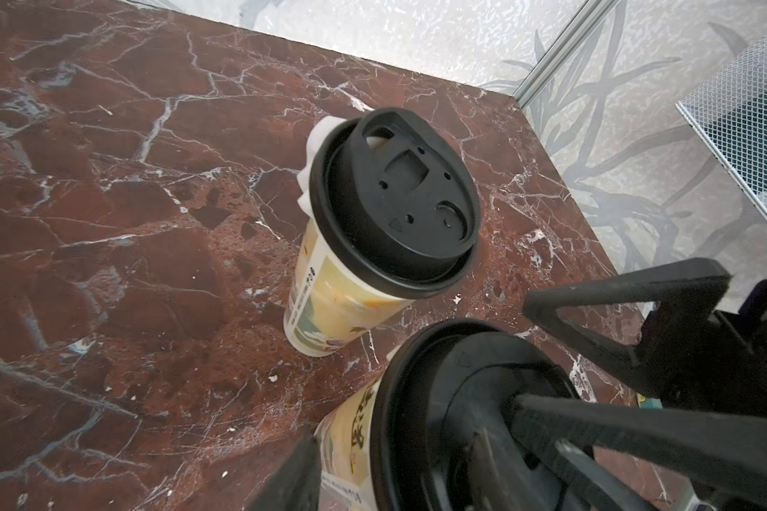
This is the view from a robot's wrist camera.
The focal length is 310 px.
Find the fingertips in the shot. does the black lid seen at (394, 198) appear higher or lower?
In the shot, the black lid seen at (394, 198) appears higher than the fingertips.
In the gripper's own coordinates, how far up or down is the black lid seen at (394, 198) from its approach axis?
Move 0.06 metres up.
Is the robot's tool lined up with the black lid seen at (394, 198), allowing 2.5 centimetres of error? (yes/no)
No.
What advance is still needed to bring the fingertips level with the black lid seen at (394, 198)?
Around 0.07 metres to go.
